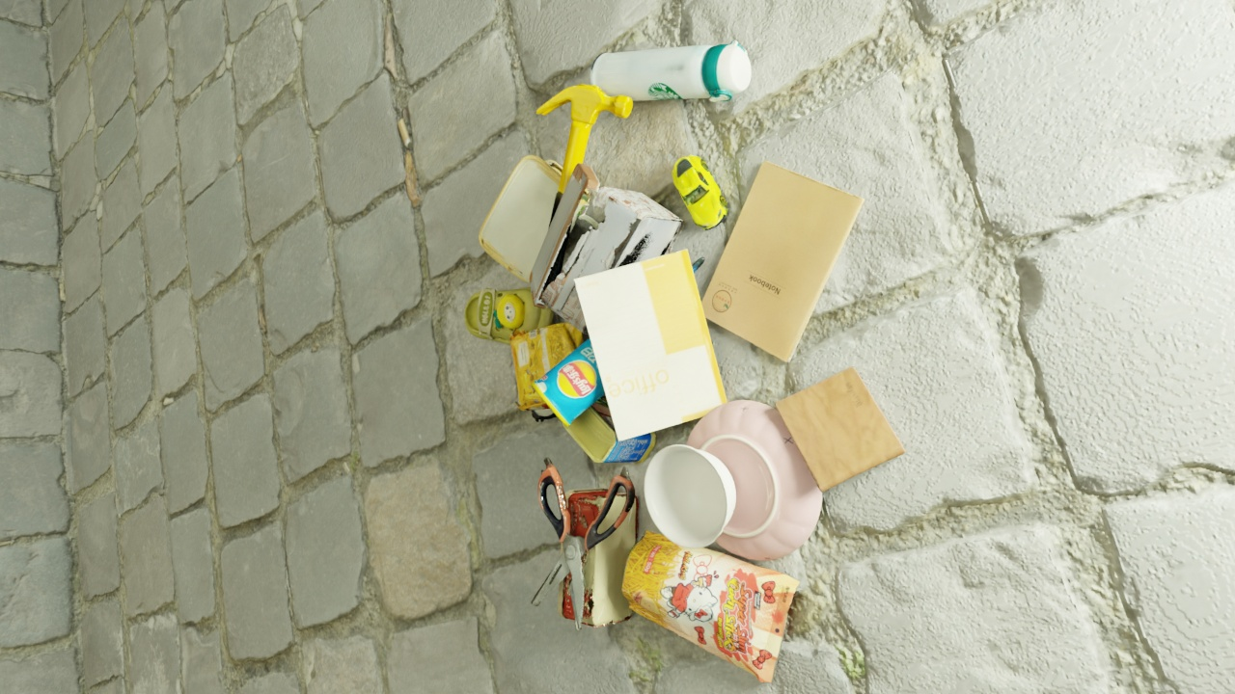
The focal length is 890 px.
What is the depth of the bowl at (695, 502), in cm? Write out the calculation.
Edges: (687, 444), (687, 548)
Real size: about 11.9 cm
Size in pixels = 548 - 444 = 104 px
Distance = focal length * real size / size in pixels = 890 * 11.9 / 104 = 101.8 cm
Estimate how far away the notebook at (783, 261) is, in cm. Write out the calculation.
Edges: (813, 180), (743, 339)
Real size: about 21.0 cm
Size in pixels = sqrt((813 - 743)^2 + (339 - 180)^2) = 174 px
Distance = focal length * real size / size in pixels = 890 * 21.0 / 174 = 107.4 cm
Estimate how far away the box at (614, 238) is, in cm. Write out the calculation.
Edges: (634, 190), (567, 322)
Real size: about 19.2 cm
Size in pixels = sqrt((634 - 567)^2 + (322 - 190)^2) = 148 px
Distance = focal length * real size / size in pixels = 890 * 19.2 / 148 = 115.5 cm
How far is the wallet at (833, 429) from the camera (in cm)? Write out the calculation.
Edges: (816, 383), (863, 472)
Real size: about 11.1 cm
Size in pixels = sqrt((863 - 816)^2 + (472 - 383)^2) = 101 px
Distance = focal length * real size / size in pixels = 890 * 11.1 / 101 = 97.8 cm
